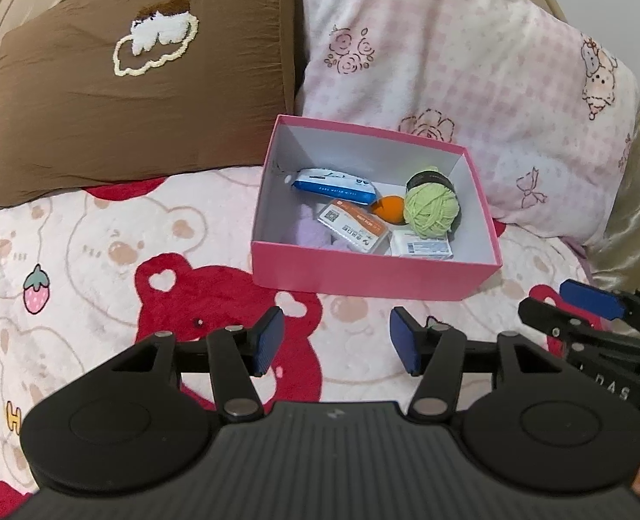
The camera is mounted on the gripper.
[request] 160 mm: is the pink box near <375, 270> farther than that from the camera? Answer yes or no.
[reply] yes
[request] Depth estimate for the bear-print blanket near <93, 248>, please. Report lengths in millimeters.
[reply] It's about 382 mm away.
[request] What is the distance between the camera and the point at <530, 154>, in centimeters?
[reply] 42.5 cm from the camera.
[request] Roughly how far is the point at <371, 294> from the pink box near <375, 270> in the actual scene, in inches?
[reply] I get 2.7 in.
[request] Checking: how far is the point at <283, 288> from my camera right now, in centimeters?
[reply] It's about 39.7 cm away.
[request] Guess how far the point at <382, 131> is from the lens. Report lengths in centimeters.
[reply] It's 41.4 cm away.
